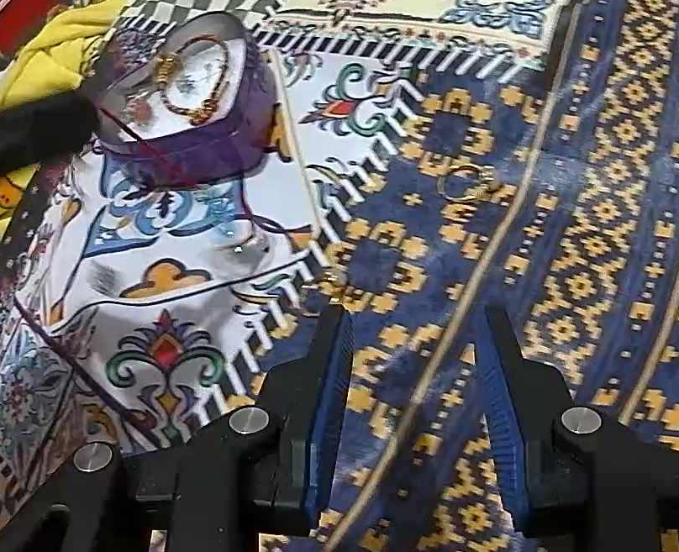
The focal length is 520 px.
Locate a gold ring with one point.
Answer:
[463, 182]

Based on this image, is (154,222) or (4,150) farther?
(154,222)

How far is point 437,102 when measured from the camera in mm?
223

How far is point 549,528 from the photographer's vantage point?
0.224 ft

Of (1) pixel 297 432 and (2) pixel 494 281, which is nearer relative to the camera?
(1) pixel 297 432

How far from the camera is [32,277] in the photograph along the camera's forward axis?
25.8 centimetres

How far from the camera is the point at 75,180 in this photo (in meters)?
0.287

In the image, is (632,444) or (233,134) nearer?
(632,444)

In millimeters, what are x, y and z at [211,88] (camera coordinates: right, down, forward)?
(-68, -94, 250)

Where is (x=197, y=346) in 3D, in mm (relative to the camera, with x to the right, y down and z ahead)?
(-57, 29, 204)

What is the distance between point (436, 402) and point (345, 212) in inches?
3.48

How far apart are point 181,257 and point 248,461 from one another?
164 millimetres

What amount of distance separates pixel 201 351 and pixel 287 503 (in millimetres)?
139

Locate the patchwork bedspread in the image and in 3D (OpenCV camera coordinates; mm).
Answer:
(592, 144), at (103, -52, 190)

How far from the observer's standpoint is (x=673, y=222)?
16.7 centimetres

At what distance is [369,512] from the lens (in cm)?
15.2

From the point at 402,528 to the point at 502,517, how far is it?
3.0 centimetres

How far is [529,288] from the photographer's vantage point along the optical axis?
175mm

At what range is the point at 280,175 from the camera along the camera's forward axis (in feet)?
0.773

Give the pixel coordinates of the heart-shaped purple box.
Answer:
(188, 119)
